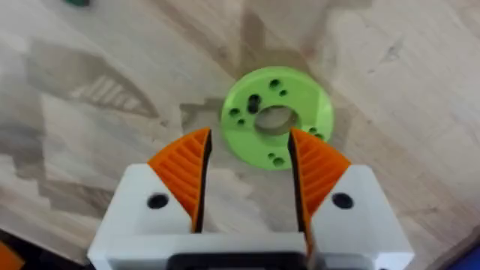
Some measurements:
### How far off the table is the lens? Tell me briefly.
The lens's height over the table is 0.214m.

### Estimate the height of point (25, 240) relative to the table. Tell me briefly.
Measured up from the table, point (25, 240) is at 0.000m.

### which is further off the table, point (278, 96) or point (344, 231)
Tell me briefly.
Of point (278, 96) and point (344, 231), point (344, 231) is higher.

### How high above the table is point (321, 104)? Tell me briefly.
Relative to the table, the height of point (321, 104) is 0.019m.

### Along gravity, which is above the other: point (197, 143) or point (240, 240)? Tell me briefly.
Of point (197, 143) and point (240, 240), point (240, 240) is higher.

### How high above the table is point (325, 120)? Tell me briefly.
Measured up from the table, point (325, 120) is at 0.018m.

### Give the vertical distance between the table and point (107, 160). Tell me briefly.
Measured up from the table, point (107, 160) is at 0.000m.

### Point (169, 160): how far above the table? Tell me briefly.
Relative to the table, the height of point (169, 160) is 0.106m.

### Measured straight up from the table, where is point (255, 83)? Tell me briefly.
Relative to the table, the height of point (255, 83) is 0.021m.

